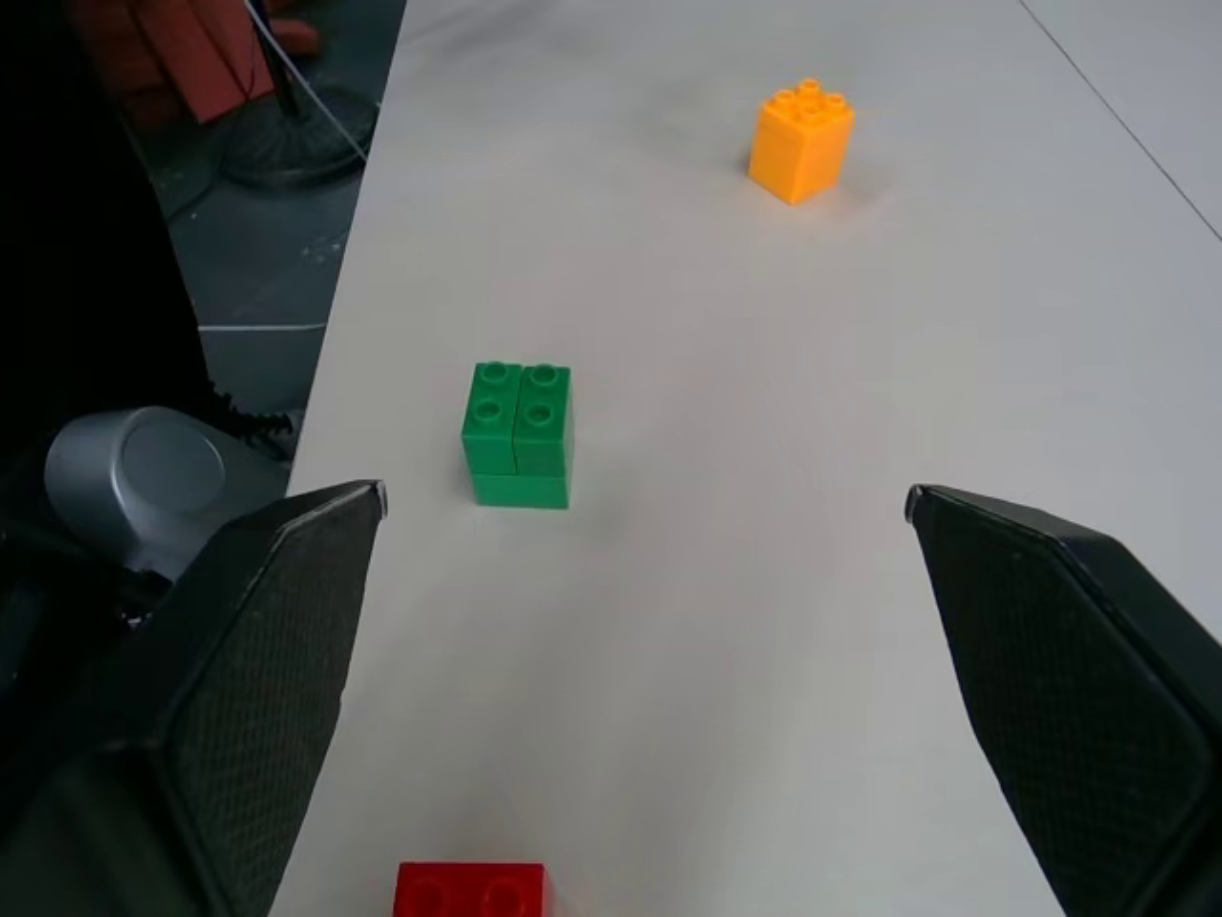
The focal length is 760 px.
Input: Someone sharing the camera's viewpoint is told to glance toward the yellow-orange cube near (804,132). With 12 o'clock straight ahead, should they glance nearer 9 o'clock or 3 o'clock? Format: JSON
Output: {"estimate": "3 o'clock"}
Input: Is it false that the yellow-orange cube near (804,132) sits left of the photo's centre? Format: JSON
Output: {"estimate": "yes"}
